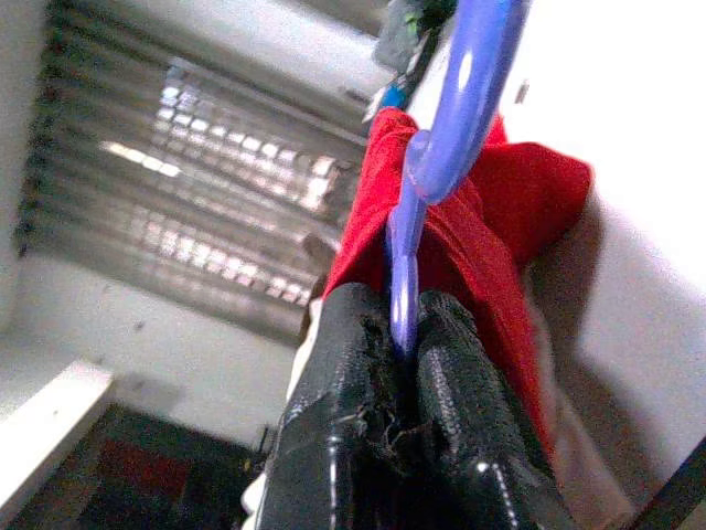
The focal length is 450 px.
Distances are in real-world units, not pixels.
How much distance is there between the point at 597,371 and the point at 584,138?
0.581ft

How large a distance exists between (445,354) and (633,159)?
243mm

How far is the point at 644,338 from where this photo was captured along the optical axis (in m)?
0.194

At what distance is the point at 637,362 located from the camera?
193 millimetres

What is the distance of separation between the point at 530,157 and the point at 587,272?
0.072 metres

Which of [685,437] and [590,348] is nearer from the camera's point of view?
[685,437]

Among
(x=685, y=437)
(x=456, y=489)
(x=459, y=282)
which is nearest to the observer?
(x=456, y=489)

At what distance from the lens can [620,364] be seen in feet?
0.662

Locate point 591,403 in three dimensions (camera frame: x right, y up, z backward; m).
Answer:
(0.110, -0.066, -0.209)

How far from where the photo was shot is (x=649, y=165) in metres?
0.236

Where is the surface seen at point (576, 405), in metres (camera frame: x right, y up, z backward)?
(0.107, -0.070, -0.217)

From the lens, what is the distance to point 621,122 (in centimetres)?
27.6

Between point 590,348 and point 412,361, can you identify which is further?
point 590,348

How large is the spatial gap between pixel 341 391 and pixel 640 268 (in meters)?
0.205

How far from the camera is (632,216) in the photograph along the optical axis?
232 millimetres

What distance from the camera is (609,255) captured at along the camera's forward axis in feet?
0.781

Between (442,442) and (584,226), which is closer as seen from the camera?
(442,442)

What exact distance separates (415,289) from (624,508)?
0.162m

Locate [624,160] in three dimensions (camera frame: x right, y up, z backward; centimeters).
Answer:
(15.6, 5.9, -25.8)

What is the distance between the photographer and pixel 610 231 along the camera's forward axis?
0.804ft

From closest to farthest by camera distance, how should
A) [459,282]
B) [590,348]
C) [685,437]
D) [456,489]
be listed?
[456,489]
[459,282]
[685,437]
[590,348]

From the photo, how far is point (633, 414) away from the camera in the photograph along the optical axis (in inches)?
7.30

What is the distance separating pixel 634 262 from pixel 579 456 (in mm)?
96
